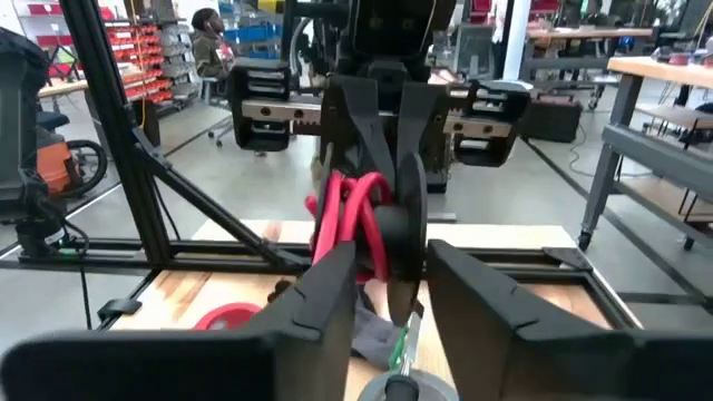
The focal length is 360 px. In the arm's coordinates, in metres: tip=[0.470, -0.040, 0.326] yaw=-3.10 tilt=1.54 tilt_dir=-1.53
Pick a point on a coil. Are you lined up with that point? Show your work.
Coil: pixel (339, 223)
Going straight down, the gripper lands: below the image
Offset right in the image ≈ -0.016 m
Offset up in the image ≈ 0.017 m
Image right, in the arm's axes = (cos(yaw), sin(yaw)) = (cos(-3.10), sin(-3.10)) = (-0.999, -0.042)
Image up, in the arm's axes = (-sin(yaw), cos(yaw)) = (0.042, -0.999)
Move = offset right × image right + offset up × image up = -0.016 × (-0.999, -0.042) + 0.017 × (0.042, -0.999) = (0.017, -0.016) m
New position = tip + move = (0.470, -0.040) + (0.017, -0.016) = (0.487, -0.056) m
Length of the move = √(0.017² + (-0.016)²) = 0.023 m
Lined up (within 0.02 m)? 0.023 ≥ 0.02, so no
